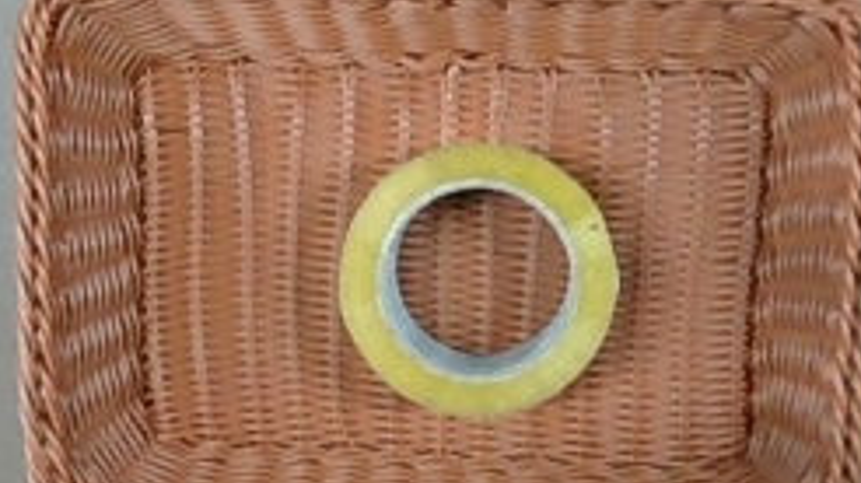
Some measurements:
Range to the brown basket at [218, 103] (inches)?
23.7 in.
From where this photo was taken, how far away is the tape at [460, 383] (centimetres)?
56.2 cm.
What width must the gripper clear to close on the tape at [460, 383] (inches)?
4.5 in.
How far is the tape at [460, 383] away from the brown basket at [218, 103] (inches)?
6.6 in.
